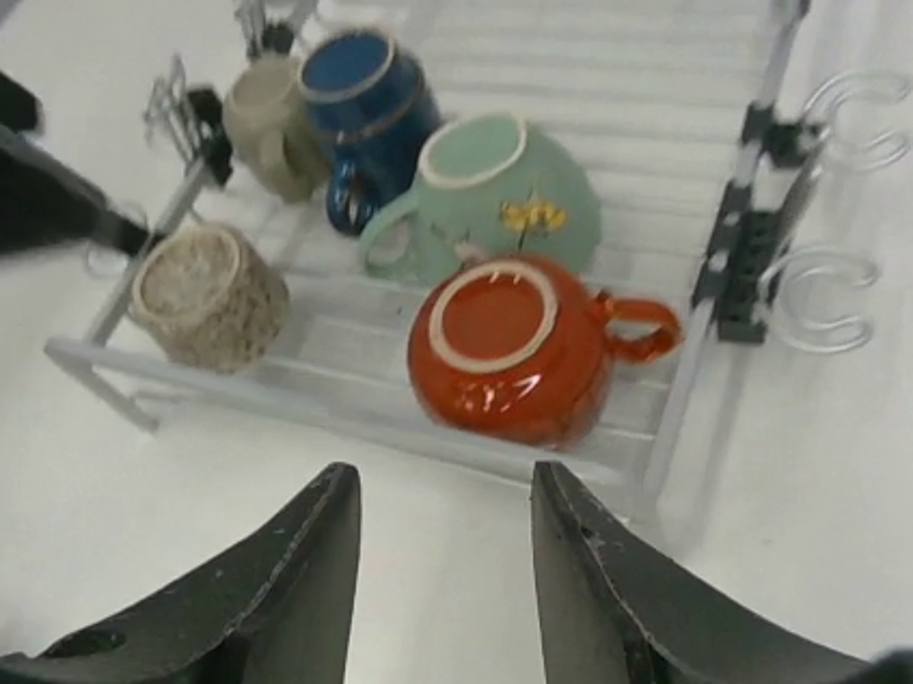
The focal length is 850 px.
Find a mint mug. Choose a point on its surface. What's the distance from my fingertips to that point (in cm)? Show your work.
Where the fingertips would meet: at (444, 480), depth ≈ 14.9 cm
Mint mug: at (497, 190), depth ≈ 35.9 cm
Forward = object depth - fingertip depth = 35.9 - 14.9 = 21.0 cm
Right of the fingertips ≈ 1.7 cm
Down from the fingertips ≈ -9.4 cm
Total distance = sqrt(forward^2 + right^2 + down^2) = sqrt(21.0^2 + 1.7^2 + (-9.4)^2) = 23.1 cm
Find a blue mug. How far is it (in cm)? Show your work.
Location: (368, 98)
Edges: (320, 140), (438, 114)
Apparent span = sqrt((438 - 320)^2 + (140 - 114)^2) = 121 px
Real span ≈ 5.8 cm
Distance from the camera = focal length * real span / apparent span = 850 * 5.8 / 121 = 40.7 cm
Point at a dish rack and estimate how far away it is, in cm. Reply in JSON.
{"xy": [631, 24], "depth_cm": 53.2}
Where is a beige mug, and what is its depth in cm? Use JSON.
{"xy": [266, 121], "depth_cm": 43.8}
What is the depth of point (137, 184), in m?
0.594
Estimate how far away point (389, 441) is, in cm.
33.4
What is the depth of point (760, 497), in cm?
36.4
